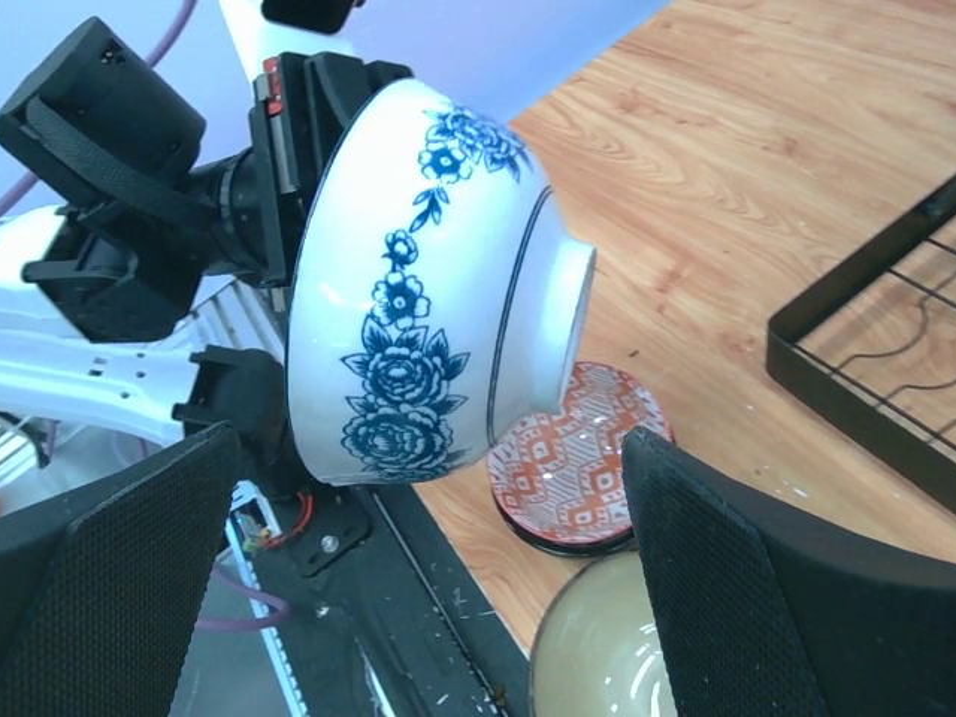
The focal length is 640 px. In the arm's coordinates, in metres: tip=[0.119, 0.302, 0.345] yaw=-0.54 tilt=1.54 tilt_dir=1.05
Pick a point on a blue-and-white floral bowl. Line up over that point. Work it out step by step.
Blue-and-white floral bowl: pixel (444, 268)
Going straight down, the gripper lands at: (429, 440)
Error right in the image ≈ 0.015 m
Error up in the image ≈ 0.024 m
Image right, in the arm's axes = (cos(yaw), sin(yaw)) = (cos(-0.54), sin(-0.54)) = (0.858, -0.514)
Image up, in the arm's axes = (-sin(yaw), cos(yaw)) = (0.514, 0.858)
Move = error right × image right + error up × image up = 0.015 × (0.858, -0.514) + 0.024 × (0.514, 0.858) = (0.025, 0.013) m
New position = tip + move = (0.119, 0.302) + (0.025, 0.013) = (0.144, 0.315) m
Distance to move = √(0.025² + 0.013²) = 0.028 m
Lined up before the move (within 0.02 m)? 0.028 ≥ 0.02, so no
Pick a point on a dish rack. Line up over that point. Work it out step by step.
Dish rack: pixel (932, 347)
Going straight down, the gripper lands at: (429, 440)
Error right in the image ≈ 0.237 m
Error up in the image ≈ 0.205 m
Image right, in the arm's axes = (cos(yaw), sin(yaw)) = (cos(-0.54), sin(-0.54)) = (0.858, -0.514)
Image up, in the arm's axes = (-sin(yaw), cos(yaw)) = (0.514, 0.858)
Move = error right × image right + error up × image up = 0.237 × (0.858, -0.514) + 0.205 × (0.514, 0.858) = (0.309, 0.054) m
New position = tip + move = (0.119, 0.302) + (0.309, 0.054) = (0.428, 0.356) m
Distance to move = √(0.309² + 0.054²) = 0.314 m
Lined up before the move (within 0.02 m)? 0.314 ≥ 0.02, so no
